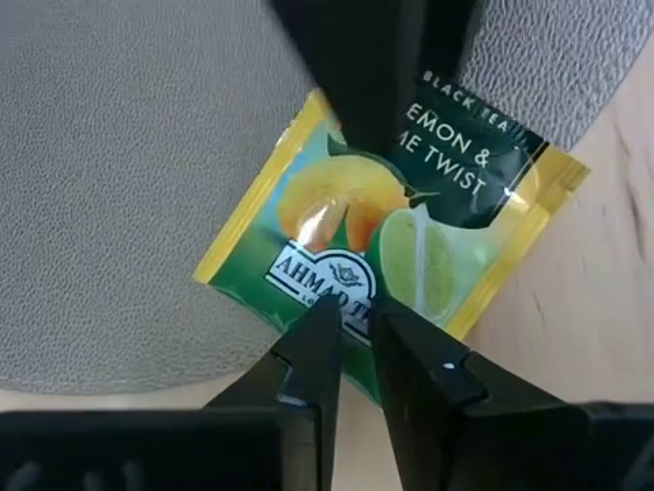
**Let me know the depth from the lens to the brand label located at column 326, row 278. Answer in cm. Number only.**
10.4

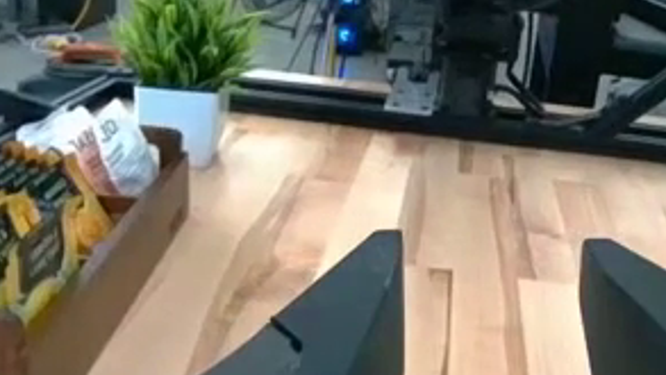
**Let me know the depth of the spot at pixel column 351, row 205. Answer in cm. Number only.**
46.4

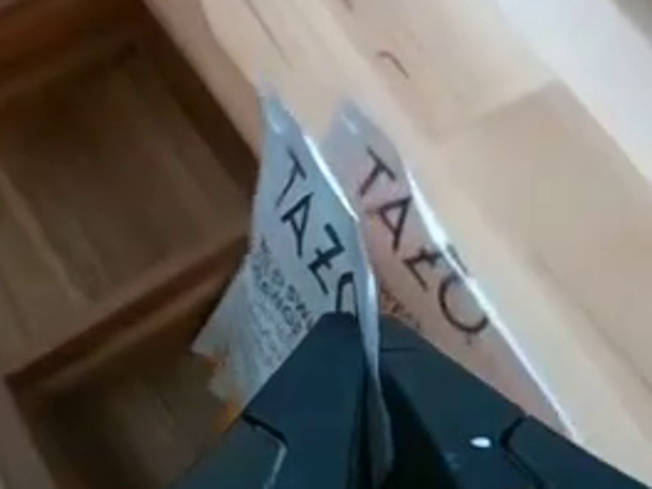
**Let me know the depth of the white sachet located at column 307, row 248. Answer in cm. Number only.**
11.9

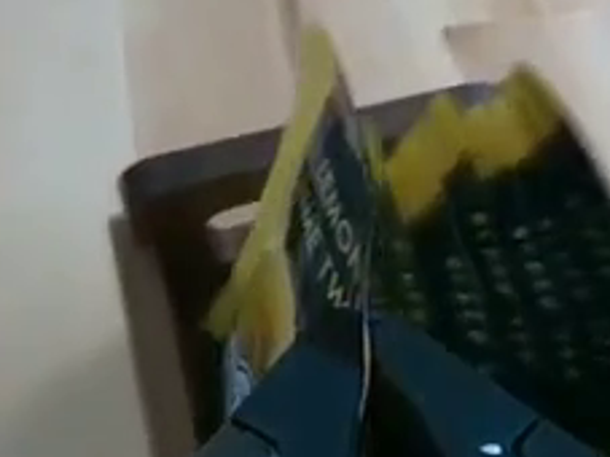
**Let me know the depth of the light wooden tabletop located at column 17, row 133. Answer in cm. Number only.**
22.8

